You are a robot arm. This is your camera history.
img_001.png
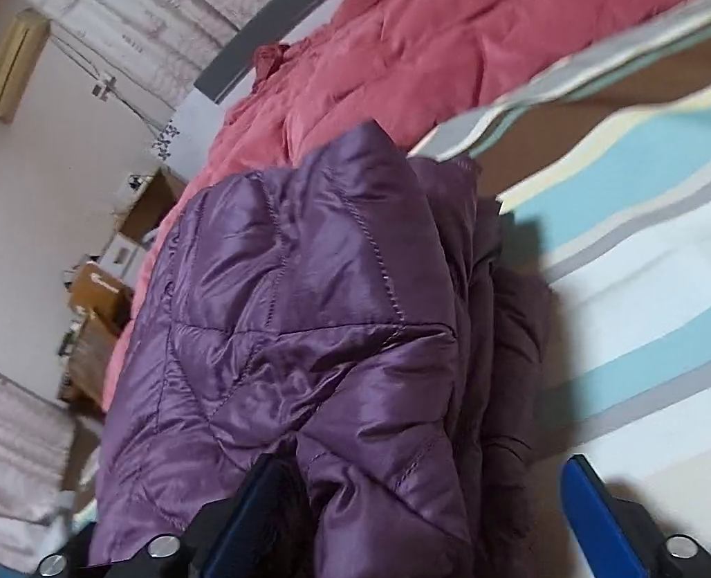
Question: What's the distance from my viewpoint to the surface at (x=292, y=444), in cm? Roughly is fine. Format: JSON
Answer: {"result_cm": 11}

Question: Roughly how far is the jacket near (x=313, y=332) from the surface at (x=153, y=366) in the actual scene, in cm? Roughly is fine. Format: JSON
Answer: {"result_cm": 9}

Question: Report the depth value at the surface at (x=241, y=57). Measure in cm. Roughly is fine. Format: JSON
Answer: {"result_cm": 201}

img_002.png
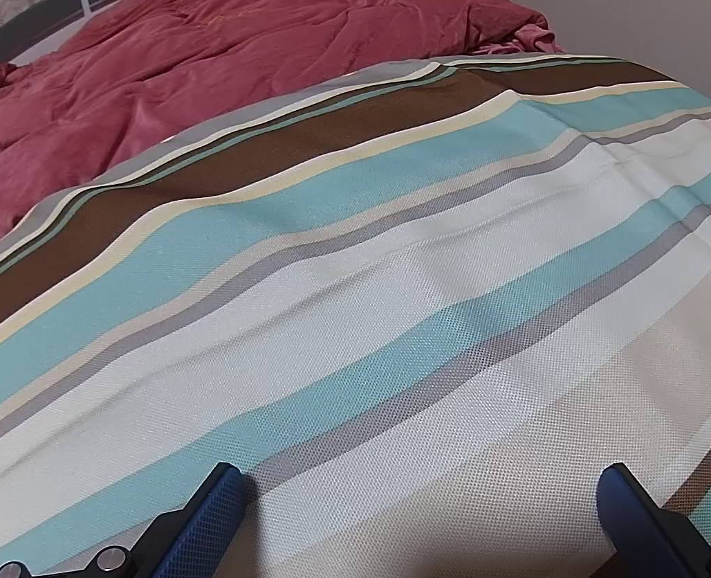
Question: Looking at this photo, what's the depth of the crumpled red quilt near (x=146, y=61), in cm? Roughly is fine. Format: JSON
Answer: {"result_cm": 52}

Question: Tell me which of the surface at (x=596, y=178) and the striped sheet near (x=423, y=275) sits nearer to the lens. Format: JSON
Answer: {"result": "striped sheet near (x=423, y=275)"}

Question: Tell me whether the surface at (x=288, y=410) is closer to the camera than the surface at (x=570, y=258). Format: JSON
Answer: {"result": true}

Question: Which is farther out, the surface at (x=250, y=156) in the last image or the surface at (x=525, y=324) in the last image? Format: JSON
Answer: {"result": "surface at (x=250, y=156) in the last image"}

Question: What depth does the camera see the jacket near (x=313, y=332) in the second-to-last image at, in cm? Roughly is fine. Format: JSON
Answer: {"result_cm": 12}

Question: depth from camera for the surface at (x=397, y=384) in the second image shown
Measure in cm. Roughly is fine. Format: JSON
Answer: {"result_cm": 12}

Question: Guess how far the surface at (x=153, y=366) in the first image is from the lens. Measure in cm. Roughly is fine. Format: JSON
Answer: {"result_cm": 16}

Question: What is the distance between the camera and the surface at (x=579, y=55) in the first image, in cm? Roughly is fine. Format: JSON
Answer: {"result_cm": 24}

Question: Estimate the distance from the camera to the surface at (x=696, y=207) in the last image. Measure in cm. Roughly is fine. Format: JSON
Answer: {"result_cm": 16}

